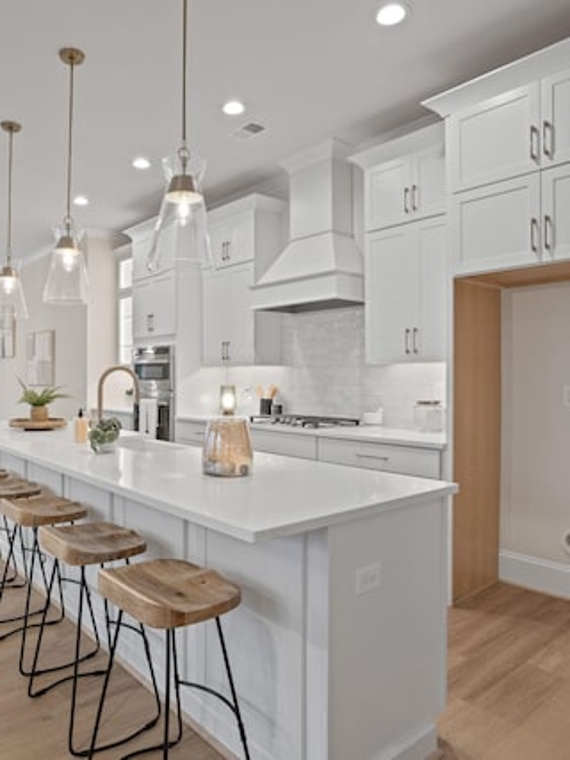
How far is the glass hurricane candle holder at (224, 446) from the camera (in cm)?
220.7
